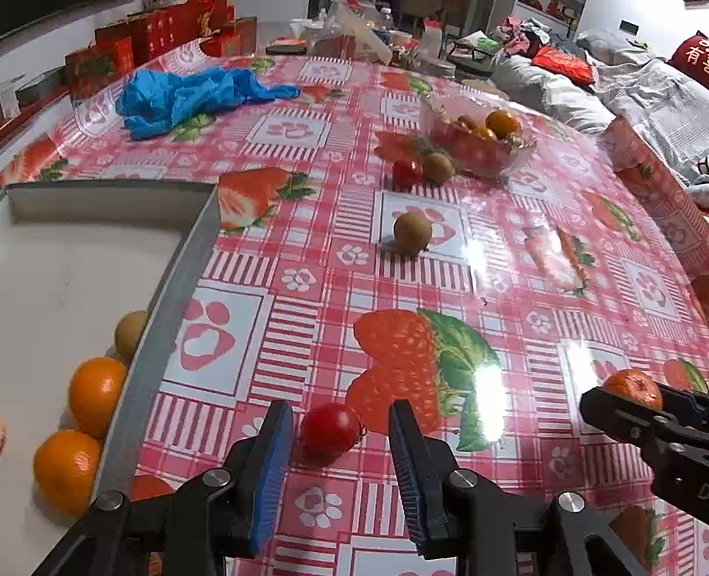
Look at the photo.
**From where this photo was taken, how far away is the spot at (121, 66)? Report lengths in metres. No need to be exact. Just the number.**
1.19

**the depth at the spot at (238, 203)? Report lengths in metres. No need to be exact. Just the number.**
0.25

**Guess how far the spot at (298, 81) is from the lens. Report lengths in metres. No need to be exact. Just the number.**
0.45

